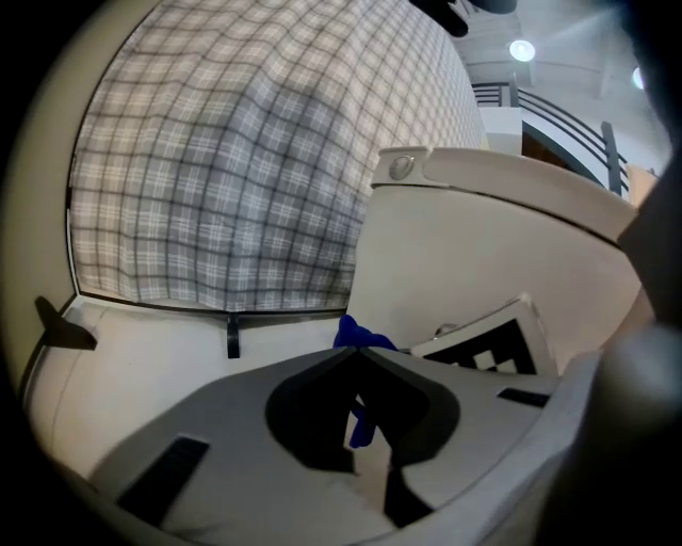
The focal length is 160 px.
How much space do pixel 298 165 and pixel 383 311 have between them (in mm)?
348

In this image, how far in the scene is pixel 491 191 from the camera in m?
0.135

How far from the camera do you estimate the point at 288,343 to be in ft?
1.232

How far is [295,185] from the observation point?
325mm

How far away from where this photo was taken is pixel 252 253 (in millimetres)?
319

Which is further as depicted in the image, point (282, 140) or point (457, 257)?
point (282, 140)

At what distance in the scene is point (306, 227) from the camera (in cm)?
37.5

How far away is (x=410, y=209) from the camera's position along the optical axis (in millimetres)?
221

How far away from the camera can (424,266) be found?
206 mm

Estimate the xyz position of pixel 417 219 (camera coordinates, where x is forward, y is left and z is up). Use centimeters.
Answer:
(21.3, -9.5, 7.5)

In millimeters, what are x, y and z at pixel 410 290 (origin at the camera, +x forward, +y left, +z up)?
(220, -87, -26)

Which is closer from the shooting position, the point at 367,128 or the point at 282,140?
the point at 282,140

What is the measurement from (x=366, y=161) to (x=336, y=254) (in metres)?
0.277

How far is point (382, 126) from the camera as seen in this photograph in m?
0.376

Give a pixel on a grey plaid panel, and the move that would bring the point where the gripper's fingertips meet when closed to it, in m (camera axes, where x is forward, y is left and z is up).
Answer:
(245, 159), offset (0.133, 0.210, 0.272)

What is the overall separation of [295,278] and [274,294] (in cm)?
6.9

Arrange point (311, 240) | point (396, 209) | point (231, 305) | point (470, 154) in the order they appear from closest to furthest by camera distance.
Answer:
point (470, 154), point (396, 209), point (231, 305), point (311, 240)

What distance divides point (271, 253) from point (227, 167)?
20.1 cm
